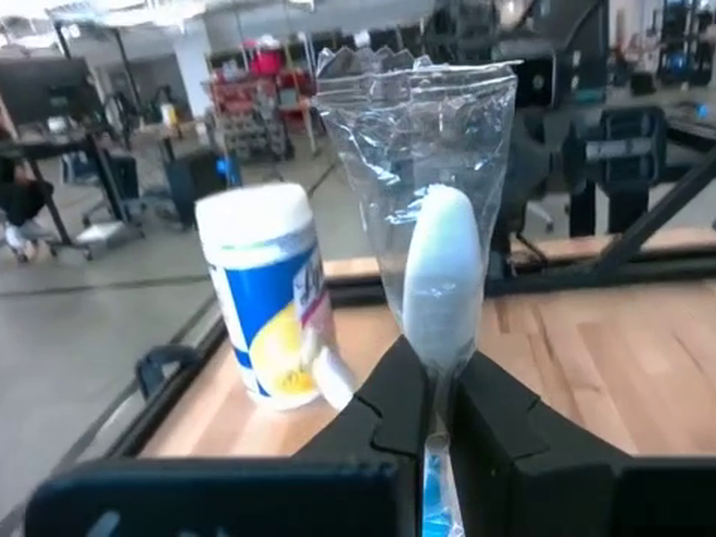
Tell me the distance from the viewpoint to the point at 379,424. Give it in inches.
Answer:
2.6 in.
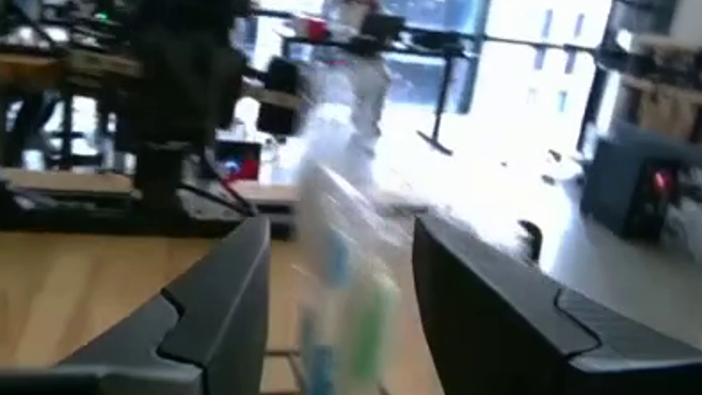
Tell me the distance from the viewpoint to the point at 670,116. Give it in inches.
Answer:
136.6 in.
